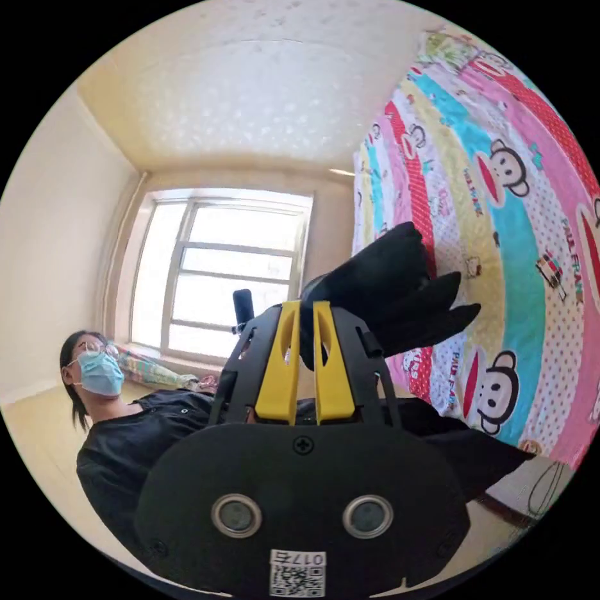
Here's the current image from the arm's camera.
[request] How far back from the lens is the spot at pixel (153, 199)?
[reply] 140.1 cm
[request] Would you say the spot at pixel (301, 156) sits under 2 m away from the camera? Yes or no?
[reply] Yes
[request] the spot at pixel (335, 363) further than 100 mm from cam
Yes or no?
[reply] No
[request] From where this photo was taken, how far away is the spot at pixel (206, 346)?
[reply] 132.3 cm
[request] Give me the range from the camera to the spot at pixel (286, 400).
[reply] 6.2 cm
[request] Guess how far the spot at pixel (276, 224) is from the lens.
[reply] 148.2 cm
